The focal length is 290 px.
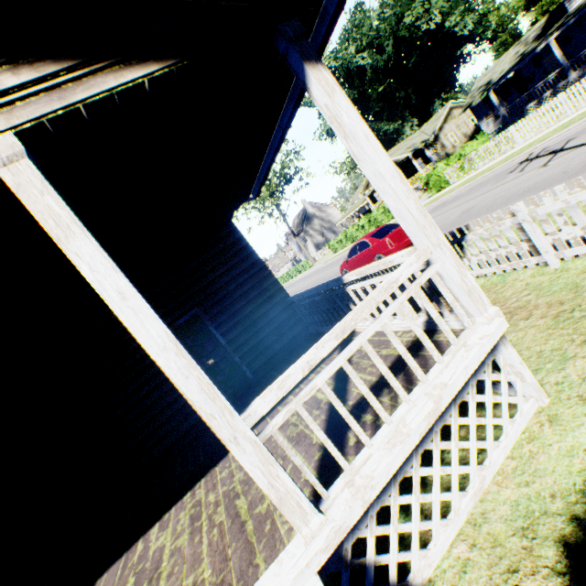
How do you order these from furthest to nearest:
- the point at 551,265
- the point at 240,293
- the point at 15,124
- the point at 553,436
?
the point at 240,293
the point at 551,265
the point at 553,436
the point at 15,124

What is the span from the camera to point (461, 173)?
20.8 m

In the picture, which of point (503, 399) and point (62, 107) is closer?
point (62, 107)

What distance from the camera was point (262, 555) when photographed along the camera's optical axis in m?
2.39

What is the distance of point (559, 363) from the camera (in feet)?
10.9

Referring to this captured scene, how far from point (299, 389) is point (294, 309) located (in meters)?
2.97

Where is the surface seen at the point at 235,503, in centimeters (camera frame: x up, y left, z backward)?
(-235, 64, -327)

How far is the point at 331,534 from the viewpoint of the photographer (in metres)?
2.06

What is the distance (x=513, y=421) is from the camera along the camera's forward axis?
9.77 ft

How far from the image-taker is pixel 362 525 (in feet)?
7.71

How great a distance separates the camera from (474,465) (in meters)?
2.74

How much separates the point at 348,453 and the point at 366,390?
0.74m

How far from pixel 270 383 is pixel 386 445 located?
404 cm

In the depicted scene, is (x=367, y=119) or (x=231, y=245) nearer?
(x=231, y=245)

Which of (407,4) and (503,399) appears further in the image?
(407,4)

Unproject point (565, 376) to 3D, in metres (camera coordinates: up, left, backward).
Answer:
(-0.90, -2.93, -3.15)

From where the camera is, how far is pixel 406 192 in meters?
2.83

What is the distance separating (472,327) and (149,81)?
11.7 ft

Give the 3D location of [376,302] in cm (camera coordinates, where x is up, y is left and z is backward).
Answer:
(-9, -75, -262)

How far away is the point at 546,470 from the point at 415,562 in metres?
1.37

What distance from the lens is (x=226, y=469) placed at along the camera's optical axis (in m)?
4.12

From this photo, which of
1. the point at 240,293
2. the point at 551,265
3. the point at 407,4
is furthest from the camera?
the point at 407,4

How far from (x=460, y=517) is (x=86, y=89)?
4542 mm
